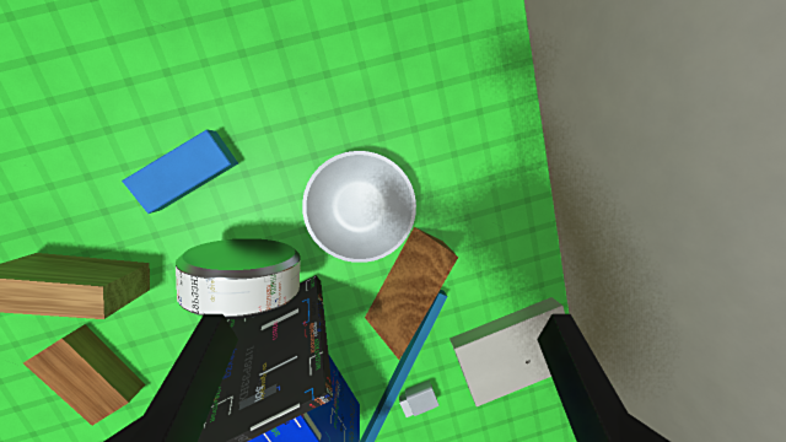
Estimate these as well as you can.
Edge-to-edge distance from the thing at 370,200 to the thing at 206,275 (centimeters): 1.6
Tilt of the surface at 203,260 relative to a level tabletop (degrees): 90
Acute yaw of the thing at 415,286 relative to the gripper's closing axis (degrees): 62
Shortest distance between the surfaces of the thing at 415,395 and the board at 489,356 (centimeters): 3.5
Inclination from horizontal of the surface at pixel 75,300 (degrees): 0
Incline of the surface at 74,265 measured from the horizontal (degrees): 90
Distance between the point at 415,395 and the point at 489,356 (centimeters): 8.4
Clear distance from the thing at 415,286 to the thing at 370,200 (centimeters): 1.7
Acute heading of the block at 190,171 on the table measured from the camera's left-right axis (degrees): 30
